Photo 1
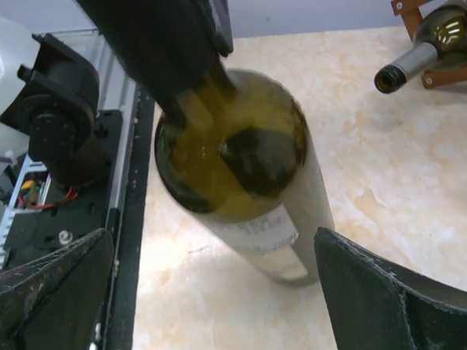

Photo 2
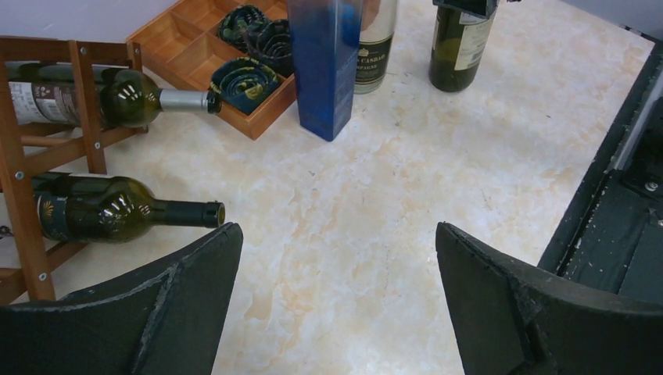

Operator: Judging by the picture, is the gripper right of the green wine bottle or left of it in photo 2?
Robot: Right
